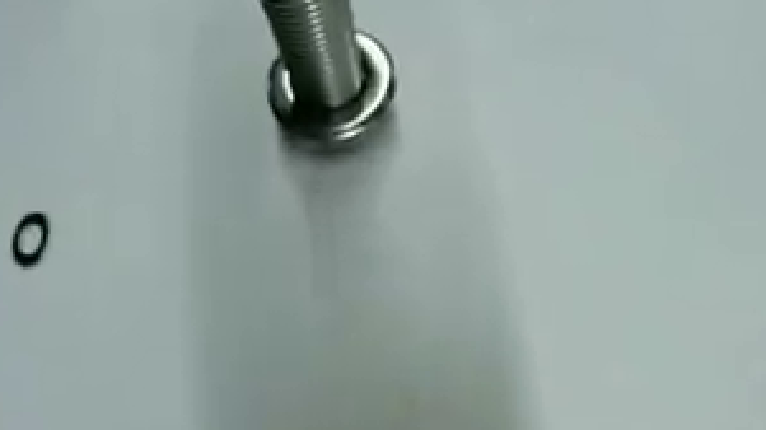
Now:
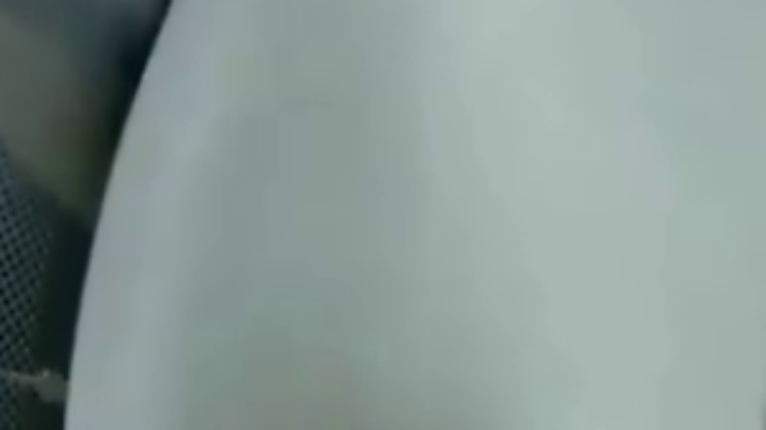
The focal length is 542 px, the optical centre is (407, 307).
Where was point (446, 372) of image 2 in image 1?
[43, 133]
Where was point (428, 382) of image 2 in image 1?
[34, 142]
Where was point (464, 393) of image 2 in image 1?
[51, 140]
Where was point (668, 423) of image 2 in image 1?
[182, 112]
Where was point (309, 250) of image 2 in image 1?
out of view
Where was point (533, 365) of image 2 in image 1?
[90, 108]
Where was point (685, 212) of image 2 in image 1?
out of view
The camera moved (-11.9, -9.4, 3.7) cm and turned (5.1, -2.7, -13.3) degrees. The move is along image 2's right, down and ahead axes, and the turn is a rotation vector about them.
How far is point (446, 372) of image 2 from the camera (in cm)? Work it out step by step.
Match in image 1: (43, 133)
Lens distortion: too large to triangulate
Depth ~ 13.4 cm
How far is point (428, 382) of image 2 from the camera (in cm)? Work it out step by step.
Match in image 1: (34, 142)
Lens distortion: too large to triangulate
Depth ~ 13.3 cm
